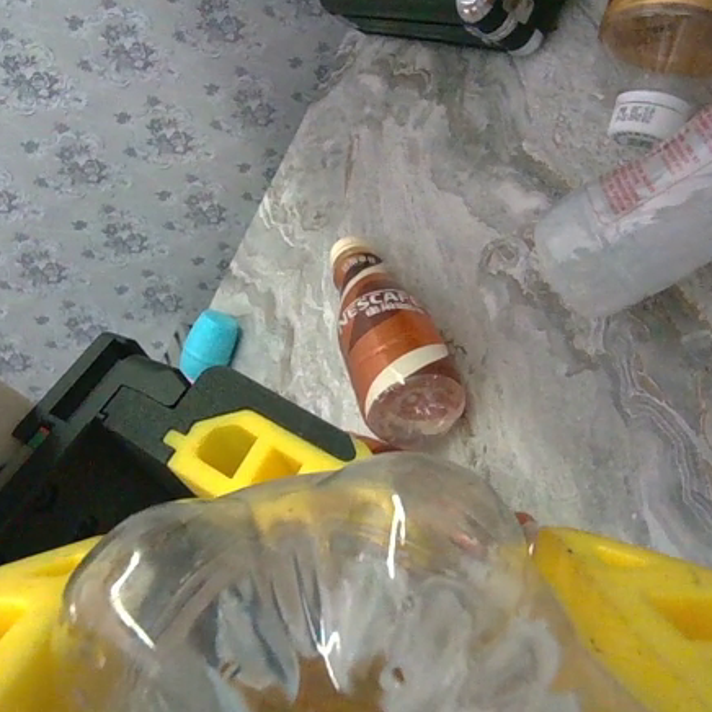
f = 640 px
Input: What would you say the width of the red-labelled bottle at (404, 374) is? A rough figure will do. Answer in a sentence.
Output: The breadth of the red-labelled bottle at (404, 374) is about 5 cm.
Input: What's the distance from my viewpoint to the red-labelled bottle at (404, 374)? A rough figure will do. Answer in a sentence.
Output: The estimated depth of the red-labelled bottle at (404, 374) from the camera is 33 cm.
